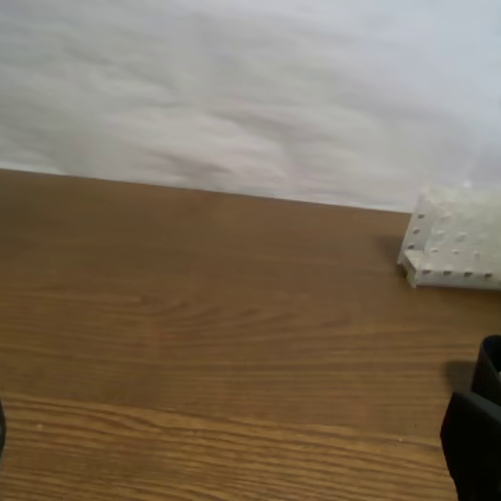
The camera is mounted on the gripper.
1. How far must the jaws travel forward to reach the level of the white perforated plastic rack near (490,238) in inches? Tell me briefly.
About 13 inches, forward only.
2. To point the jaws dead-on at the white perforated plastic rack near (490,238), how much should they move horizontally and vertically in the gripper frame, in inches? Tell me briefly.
It's 10 inches right and 4 inches down.
